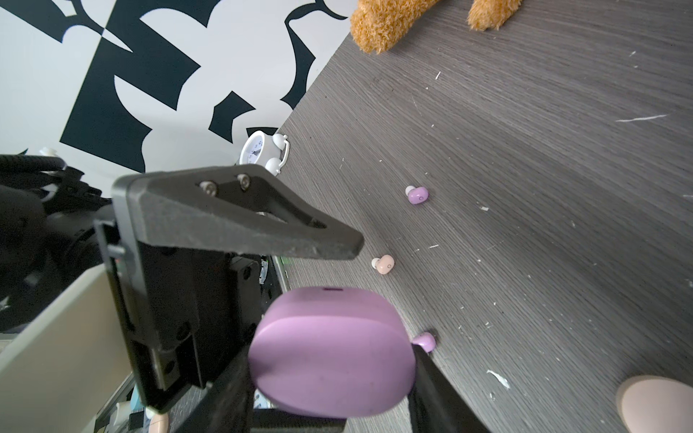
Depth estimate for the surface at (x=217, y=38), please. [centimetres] Looks like 45.2 cm.
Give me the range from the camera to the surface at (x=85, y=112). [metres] 0.442 m.
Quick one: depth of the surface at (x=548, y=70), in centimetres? 23.2 cm from the camera.
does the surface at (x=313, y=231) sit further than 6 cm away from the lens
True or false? true
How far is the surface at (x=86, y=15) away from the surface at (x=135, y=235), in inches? My estimate is 20.2 in.
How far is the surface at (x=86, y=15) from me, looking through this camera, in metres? Around 0.370 m.
